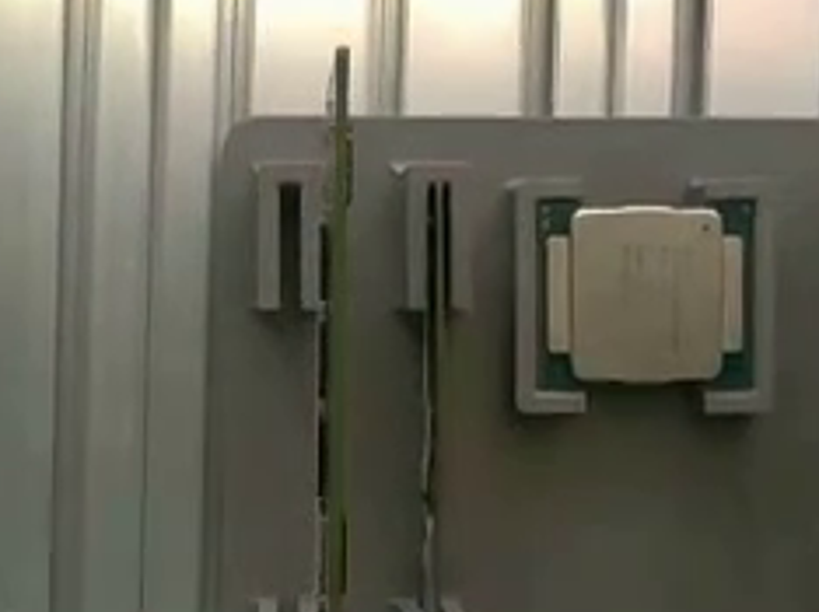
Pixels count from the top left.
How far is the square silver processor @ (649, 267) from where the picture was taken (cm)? About 34.1 cm
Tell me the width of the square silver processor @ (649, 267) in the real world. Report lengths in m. About 0.039 m
